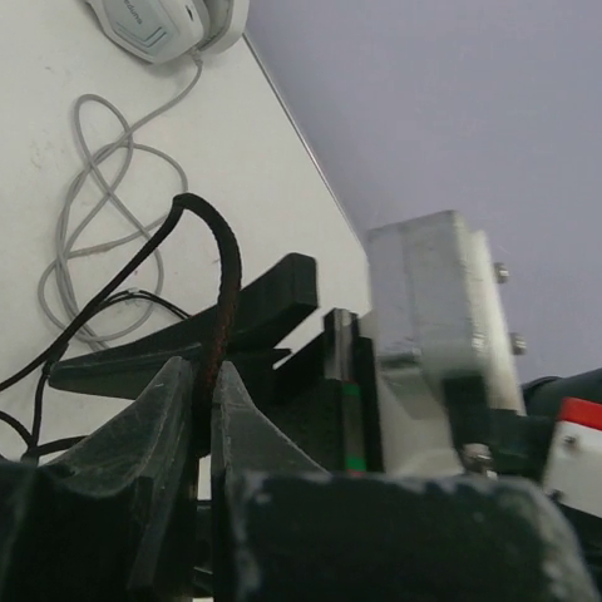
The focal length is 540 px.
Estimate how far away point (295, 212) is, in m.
0.64
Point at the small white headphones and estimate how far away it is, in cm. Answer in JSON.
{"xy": [161, 28], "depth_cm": 49.2}
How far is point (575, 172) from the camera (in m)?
0.56
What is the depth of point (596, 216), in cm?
56.8
